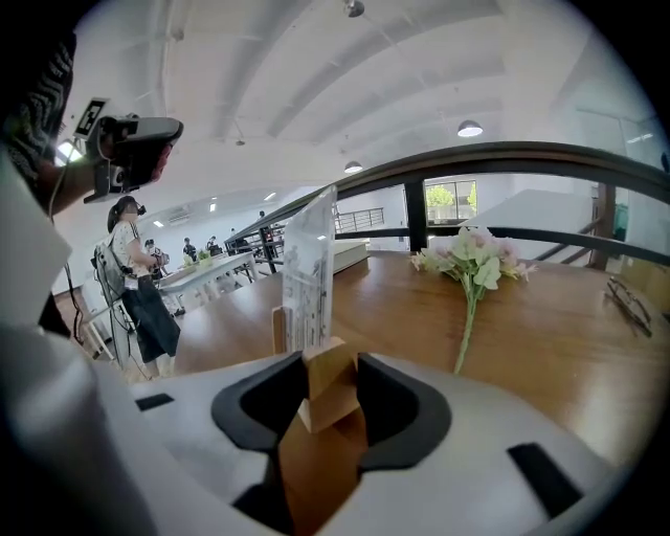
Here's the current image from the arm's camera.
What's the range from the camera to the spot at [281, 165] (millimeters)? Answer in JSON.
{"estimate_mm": 4033}
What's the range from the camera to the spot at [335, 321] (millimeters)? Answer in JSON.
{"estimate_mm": 222}
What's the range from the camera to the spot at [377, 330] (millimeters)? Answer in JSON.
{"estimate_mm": 184}
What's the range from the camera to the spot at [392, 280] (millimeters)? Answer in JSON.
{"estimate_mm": 302}
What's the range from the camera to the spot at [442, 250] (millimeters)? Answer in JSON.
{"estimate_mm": 260}
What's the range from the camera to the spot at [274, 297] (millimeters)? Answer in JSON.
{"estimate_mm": 358}
